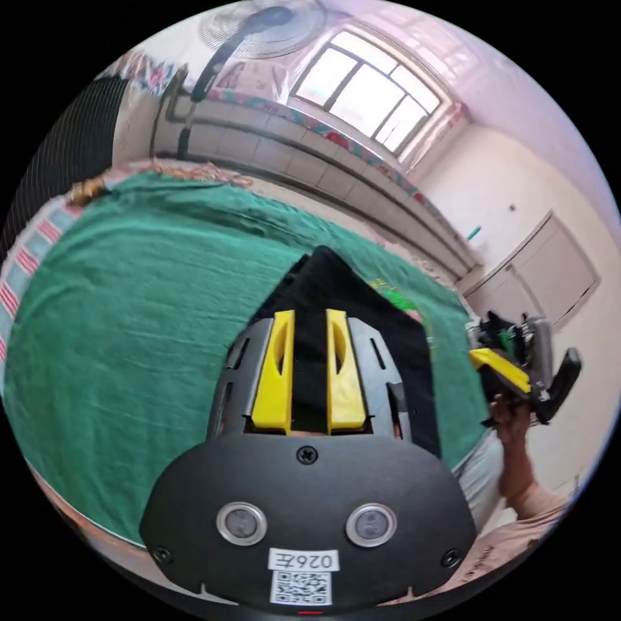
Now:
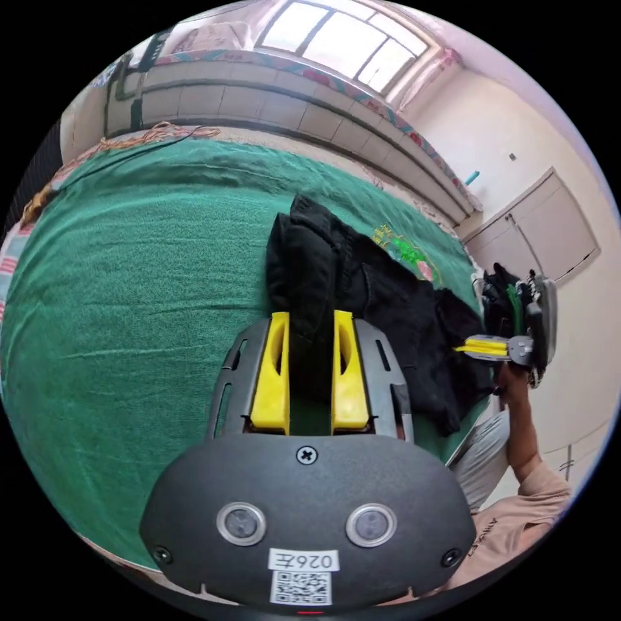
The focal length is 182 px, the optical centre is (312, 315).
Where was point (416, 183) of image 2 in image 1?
[420, 240]
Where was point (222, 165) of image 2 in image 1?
[254, 217]
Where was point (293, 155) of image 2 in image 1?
[309, 214]
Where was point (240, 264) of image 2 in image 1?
[261, 296]
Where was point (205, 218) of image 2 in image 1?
[239, 258]
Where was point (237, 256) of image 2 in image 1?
[259, 290]
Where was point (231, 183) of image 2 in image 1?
[259, 233]
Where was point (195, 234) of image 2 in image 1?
[231, 268]
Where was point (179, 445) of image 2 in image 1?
[191, 413]
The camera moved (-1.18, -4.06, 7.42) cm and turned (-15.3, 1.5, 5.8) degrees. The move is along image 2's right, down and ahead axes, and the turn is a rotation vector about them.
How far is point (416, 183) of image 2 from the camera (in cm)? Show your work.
Same point in image 1: (420, 240)
Lens distortion: too large to triangulate
Depth by eye ≈ 128.4 cm
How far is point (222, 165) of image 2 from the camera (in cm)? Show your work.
Same point in image 1: (254, 217)
Lens distortion: too large to triangulate
Depth by eye ≈ 26.3 cm
